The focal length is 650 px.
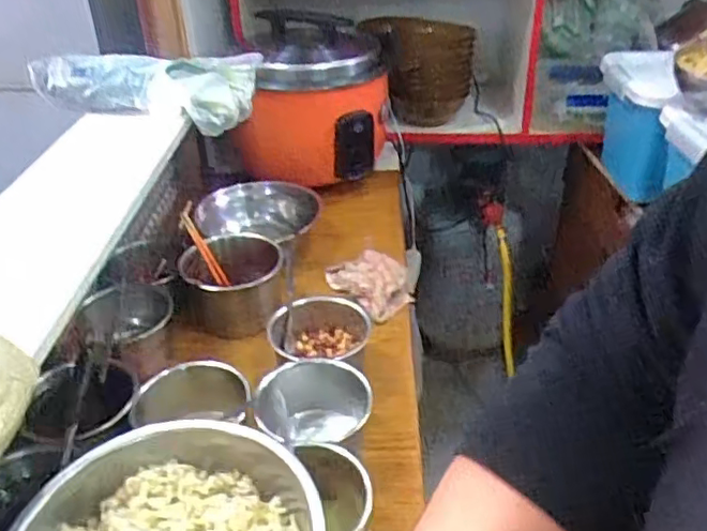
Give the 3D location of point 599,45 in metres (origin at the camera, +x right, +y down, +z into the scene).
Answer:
(0.608, -0.544, 1.616)

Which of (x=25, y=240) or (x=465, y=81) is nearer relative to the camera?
(x=25, y=240)

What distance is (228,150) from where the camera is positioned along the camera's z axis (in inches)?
51.30

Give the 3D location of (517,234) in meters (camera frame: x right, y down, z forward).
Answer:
(0.437, -0.081, 1.737)

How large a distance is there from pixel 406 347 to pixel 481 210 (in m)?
0.80

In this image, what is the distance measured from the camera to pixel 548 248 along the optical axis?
179.7 centimetres

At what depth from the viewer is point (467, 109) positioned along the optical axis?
1619mm

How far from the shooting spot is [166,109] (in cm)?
100.6

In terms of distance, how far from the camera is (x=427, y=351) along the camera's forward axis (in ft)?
5.96

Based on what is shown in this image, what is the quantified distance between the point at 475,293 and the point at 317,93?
85.0 cm

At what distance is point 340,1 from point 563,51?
56.4 cm

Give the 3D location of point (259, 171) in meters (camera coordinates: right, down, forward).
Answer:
(-0.201, -0.201, 1.400)

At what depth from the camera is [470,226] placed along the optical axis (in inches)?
66.35

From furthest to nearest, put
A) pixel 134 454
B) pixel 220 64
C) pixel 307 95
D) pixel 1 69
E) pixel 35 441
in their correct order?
pixel 1 69, pixel 307 95, pixel 220 64, pixel 35 441, pixel 134 454

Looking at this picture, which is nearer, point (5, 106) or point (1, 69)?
point (5, 106)

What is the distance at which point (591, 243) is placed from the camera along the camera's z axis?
184.6 centimetres

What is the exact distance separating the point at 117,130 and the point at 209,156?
29.0 cm

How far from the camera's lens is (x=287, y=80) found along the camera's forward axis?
3.698ft

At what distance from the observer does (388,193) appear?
131.0 centimetres

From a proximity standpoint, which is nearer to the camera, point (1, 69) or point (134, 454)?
point (134, 454)

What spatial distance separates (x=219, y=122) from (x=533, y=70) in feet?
2.85

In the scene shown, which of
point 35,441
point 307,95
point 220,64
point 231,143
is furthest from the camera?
point 231,143

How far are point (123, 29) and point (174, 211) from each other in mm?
493
